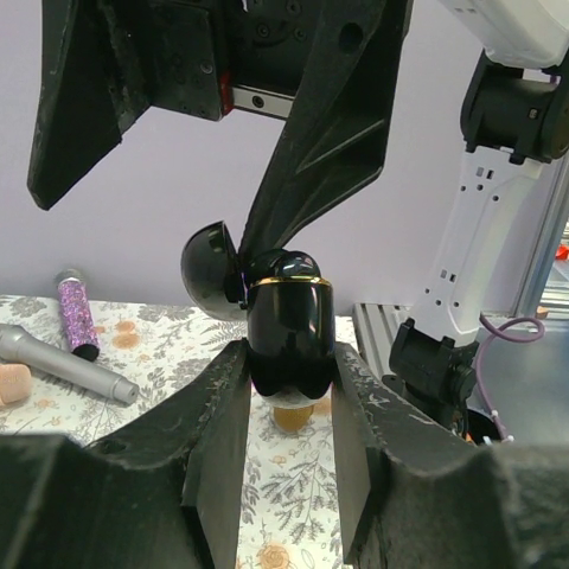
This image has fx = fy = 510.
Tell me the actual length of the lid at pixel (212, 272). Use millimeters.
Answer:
24 mm
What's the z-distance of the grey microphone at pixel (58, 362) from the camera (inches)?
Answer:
25.4 in
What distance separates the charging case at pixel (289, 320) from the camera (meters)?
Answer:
0.120 m
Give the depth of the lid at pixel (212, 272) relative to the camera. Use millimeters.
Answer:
125 mm
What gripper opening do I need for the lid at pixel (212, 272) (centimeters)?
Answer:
1.4 cm
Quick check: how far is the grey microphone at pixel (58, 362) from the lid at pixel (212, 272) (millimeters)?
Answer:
600 mm
